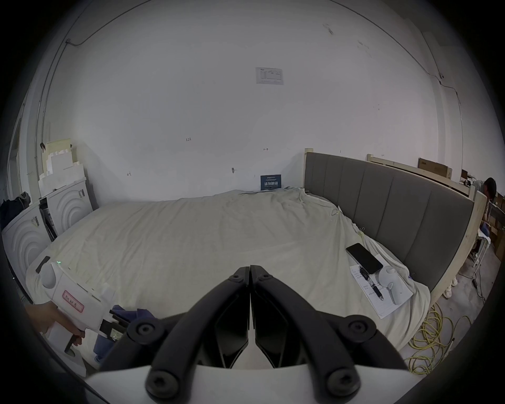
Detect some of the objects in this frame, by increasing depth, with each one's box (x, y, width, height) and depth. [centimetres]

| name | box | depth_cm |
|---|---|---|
| black smartphone | [346, 243, 37, 31] | 41.5 |
| dark blue sign | [261, 175, 20, 15] | 127.2 |

